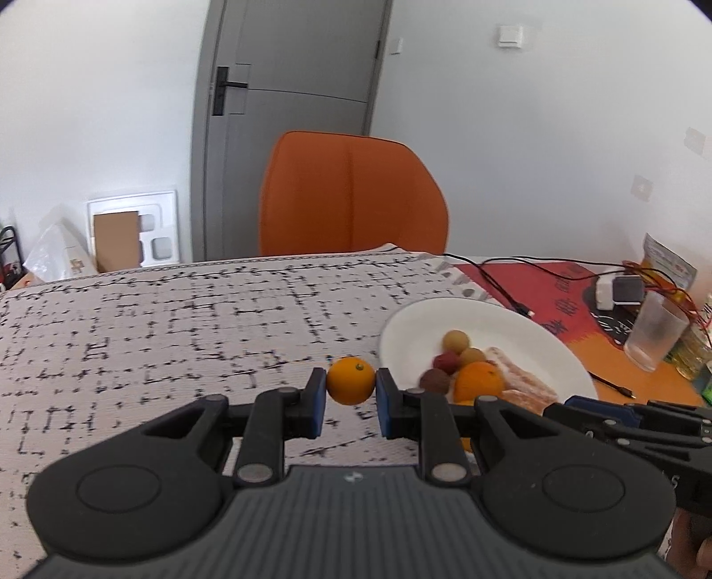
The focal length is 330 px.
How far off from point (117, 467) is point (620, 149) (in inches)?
37.39

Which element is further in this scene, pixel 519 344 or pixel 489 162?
pixel 489 162

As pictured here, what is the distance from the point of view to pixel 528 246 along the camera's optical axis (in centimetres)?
87.7

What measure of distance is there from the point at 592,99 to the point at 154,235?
1.762 m

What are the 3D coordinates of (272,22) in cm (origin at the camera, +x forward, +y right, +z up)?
(108.2, -36.9, 124.8)

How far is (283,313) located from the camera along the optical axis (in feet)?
1.063

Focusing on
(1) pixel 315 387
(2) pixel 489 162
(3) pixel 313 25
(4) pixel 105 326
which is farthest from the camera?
(3) pixel 313 25

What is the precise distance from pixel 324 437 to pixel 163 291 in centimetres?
24.3

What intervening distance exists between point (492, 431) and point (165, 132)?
1.600 meters

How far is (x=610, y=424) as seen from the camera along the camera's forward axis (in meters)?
0.126

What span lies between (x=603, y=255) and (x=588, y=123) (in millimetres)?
351

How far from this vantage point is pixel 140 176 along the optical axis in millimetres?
1216

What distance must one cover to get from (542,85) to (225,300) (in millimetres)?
995

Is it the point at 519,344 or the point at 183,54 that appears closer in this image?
the point at 519,344

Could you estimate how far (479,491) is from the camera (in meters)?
0.054

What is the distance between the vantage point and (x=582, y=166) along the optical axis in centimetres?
66.5

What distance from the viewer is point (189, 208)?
4.582 feet

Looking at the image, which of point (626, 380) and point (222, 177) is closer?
point (626, 380)

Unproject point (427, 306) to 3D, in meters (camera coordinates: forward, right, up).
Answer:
(0.315, 0.071, -0.009)

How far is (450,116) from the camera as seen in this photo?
107.3 centimetres

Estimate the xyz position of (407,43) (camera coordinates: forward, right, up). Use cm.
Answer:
(118.9, 25.2, 117.8)

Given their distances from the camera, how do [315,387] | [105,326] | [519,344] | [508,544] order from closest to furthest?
[508,544], [315,387], [105,326], [519,344]

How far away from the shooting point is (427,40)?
1072mm
